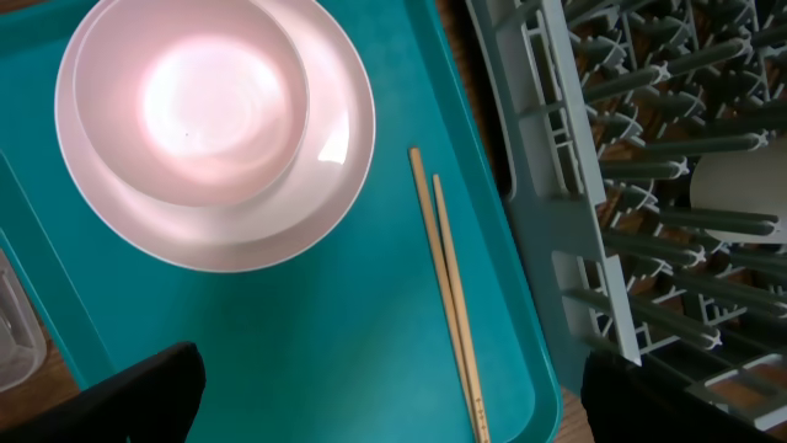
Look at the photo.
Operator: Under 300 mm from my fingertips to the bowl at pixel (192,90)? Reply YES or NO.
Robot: YES
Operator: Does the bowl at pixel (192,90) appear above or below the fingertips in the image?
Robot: In the image, the bowl at pixel (192,90) is above the fingertips.
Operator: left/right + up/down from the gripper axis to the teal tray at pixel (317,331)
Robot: It's 55 mm left and 124 mm down.
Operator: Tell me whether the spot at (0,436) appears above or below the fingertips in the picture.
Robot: The spot at (0,436) appears below the fingertips in the picture.
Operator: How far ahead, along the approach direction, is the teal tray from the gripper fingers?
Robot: Around 152 mm forward.
